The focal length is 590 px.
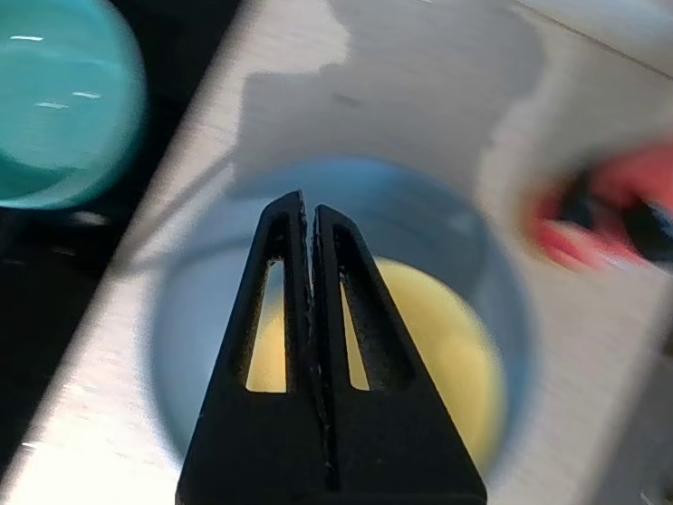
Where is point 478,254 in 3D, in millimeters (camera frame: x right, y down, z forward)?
(77, 1, 342)

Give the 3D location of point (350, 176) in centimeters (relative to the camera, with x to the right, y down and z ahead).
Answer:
(0.7, -4.1, 32.2)

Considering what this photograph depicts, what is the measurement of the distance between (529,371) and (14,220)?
288 mm

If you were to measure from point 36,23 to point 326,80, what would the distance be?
15.6 centimetres

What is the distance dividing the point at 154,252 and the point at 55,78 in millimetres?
107

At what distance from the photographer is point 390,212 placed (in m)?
0.338

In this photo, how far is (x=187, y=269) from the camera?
295mm

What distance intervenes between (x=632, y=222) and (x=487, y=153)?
94 mm

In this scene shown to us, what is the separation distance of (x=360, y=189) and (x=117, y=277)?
0.141 m

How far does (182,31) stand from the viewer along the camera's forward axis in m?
0.318

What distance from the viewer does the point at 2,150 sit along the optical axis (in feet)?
0.947

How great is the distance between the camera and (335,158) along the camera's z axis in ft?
1.083

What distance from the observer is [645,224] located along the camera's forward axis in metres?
0.268

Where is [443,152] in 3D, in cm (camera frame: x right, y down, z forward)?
(5.8, -5.6, 34.3)

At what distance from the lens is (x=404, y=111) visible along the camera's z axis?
0.340 meters

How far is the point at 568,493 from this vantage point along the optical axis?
0.351m

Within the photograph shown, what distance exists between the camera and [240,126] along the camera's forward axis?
12.66 inches

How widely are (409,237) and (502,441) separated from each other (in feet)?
0.390
